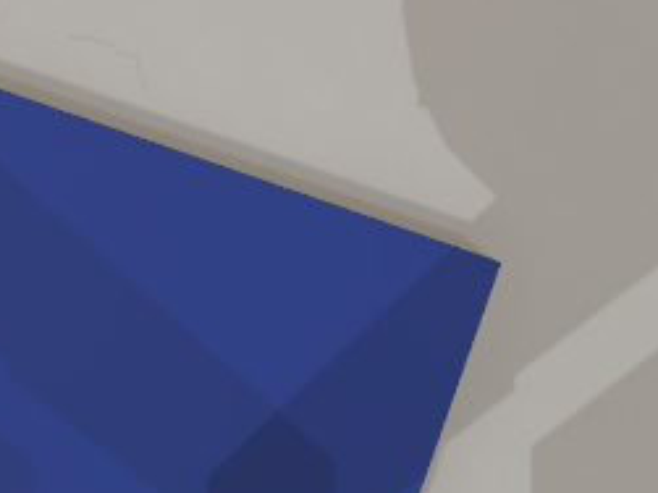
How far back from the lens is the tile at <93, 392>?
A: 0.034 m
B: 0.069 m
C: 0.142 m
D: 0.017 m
C
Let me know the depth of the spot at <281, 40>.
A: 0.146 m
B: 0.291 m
A
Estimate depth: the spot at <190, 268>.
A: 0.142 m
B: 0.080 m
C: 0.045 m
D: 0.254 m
A
